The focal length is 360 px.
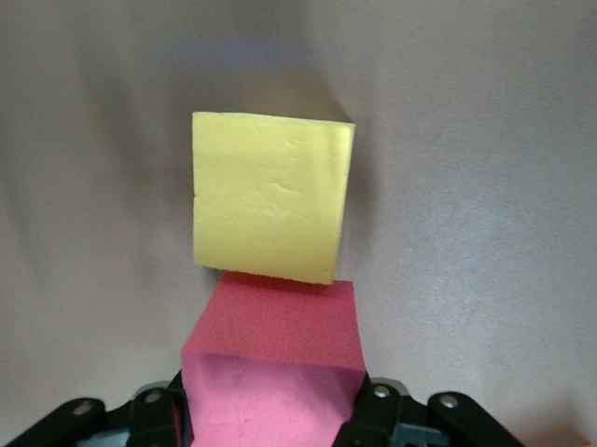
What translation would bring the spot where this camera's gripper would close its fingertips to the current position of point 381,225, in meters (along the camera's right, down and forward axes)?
(0.054, -0.059, 0.030)

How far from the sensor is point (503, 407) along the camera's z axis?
0.700 feet

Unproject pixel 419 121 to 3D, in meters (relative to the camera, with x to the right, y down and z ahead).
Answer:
(0.058, -0.051, 0.176)

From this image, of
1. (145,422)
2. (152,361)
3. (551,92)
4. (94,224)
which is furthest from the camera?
(152,361)

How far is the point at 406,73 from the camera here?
0.562 feet

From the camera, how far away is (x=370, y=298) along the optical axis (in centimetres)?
20.7

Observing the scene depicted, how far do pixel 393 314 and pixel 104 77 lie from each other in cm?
20.8

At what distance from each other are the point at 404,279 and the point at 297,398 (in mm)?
102

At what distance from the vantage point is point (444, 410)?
0.102m

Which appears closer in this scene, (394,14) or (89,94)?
(394,14)

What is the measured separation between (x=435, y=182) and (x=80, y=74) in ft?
0.655

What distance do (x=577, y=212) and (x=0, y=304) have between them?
362mm

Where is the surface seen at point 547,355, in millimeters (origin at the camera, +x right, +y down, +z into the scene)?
(138, 73, 200)

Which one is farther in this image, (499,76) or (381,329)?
(381,329)

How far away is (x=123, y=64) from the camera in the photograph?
0.192 m

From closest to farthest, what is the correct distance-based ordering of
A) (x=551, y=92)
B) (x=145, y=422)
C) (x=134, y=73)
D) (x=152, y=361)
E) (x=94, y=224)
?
1. (x=145, y=422)
2. (x=551, y=92)
3. (x=134, y=73)
4. (x=94, y=224)
5. (x=152, y=361)

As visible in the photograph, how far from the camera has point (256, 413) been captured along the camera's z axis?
126 mm

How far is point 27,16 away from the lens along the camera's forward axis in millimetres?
193

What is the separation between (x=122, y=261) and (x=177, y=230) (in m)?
0.046

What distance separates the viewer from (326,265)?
0.143 m

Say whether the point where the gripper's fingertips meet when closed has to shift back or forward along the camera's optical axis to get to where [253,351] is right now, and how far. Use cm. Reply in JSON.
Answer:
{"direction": "back", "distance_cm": 4.2}

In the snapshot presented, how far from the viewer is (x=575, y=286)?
0.612ft

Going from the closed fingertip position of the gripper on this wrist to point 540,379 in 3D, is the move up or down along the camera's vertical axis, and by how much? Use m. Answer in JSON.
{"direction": "down", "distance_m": 0.029}

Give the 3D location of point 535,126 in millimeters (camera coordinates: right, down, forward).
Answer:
(111, -47, 169)

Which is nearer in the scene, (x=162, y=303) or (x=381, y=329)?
(x=381, y=329)

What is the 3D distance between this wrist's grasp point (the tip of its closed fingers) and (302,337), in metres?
0.039

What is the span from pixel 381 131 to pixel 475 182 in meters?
0.054
